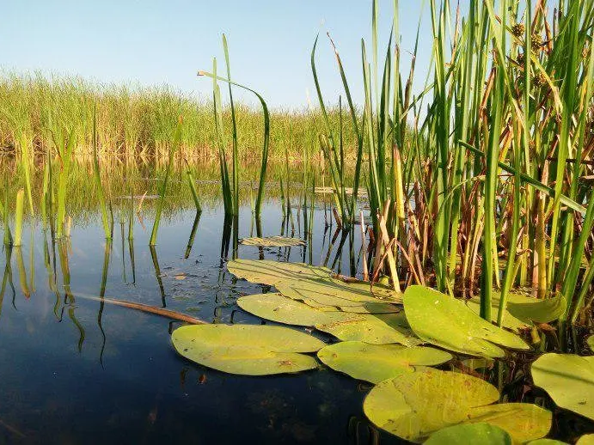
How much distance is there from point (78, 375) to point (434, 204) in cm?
97

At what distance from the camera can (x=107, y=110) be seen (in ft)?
27.7

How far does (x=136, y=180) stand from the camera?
439 cm

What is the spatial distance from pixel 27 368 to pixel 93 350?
115mm

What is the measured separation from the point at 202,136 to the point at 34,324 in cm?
833

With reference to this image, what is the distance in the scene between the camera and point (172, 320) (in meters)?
1.06

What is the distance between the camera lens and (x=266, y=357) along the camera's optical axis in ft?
2.82

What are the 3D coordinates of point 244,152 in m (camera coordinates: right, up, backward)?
(-1.10, 1.47, -9.63)

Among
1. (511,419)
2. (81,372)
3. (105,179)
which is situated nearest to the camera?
(511,419)

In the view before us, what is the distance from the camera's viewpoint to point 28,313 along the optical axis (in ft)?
3.46

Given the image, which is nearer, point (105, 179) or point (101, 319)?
point (101, 319)

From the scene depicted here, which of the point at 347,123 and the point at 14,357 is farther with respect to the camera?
the point at 347,123

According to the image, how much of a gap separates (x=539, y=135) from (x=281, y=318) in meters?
0.78

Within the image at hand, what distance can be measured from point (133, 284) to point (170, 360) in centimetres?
52

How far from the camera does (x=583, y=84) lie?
1011 mm

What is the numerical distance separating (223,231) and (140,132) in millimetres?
7620

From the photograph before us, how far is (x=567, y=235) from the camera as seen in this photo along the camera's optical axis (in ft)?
3.56

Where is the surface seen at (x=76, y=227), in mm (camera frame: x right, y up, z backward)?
(-1045, -22, -2173)

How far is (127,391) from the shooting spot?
0.75 meters

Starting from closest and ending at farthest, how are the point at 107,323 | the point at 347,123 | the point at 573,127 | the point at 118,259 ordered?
the point at 107,323 < the point at 573,127 < the point at 118,259 < the point at 347,123

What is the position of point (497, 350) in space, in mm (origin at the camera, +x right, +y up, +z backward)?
(390, -250, -894)

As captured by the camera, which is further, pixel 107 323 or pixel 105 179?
pixel 105 179

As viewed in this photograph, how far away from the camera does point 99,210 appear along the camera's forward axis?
2.75 meters
